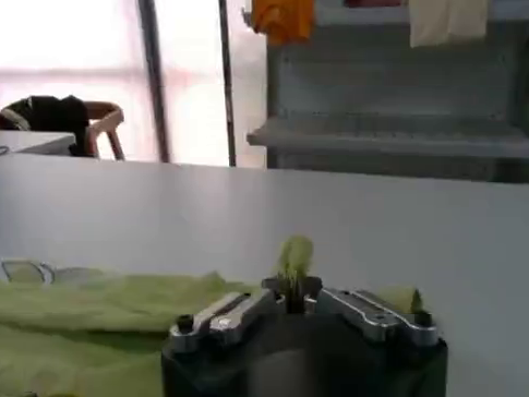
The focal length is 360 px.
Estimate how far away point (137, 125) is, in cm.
201.3
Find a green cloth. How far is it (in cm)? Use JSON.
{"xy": [62, 337], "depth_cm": 26.6}
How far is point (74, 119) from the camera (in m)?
1.796
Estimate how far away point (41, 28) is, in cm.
193.3
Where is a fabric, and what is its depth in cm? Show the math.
Location: (447, 21)
Opposite edges: (410, 23), (485, 23)
Size in the image = 485 - 410 = 75 px
Actual size ~ 19.0 cm
Depth = focal length * actual size / size in the image = 360 * 19.0 / 75 = 91.2 cm
